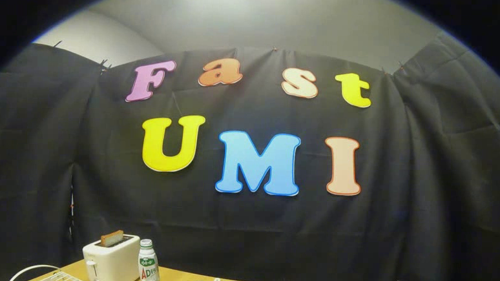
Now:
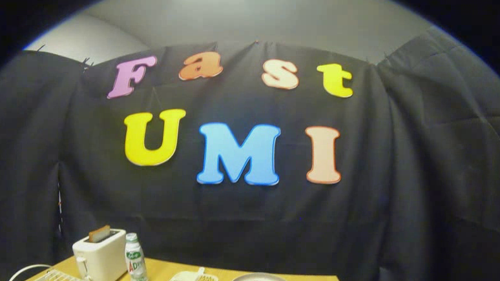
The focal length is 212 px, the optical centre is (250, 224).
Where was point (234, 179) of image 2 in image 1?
[253, 188]
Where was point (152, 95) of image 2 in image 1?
[171, 101]
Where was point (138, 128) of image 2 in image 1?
[156, 133]
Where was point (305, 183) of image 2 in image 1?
[325, 194]
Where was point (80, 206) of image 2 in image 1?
[93, 210]
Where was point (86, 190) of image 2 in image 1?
[100, 194]
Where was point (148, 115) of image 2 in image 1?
[167, 121]
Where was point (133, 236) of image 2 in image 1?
[147, 242]
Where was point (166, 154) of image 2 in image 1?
[184, 160]
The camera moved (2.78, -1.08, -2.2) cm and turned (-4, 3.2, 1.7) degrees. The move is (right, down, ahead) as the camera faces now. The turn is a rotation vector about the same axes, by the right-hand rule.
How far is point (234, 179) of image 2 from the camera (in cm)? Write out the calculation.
Same point in image 1: (253, 188)
Lens distortion: too large to triangulate
Estimated depth ≈ 87.8 cm
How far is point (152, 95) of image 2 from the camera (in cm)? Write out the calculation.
Same point in image 1: (171, 101)
Lens distortion: too large to triangulate
Estimated depth ≈ 75.5 cm
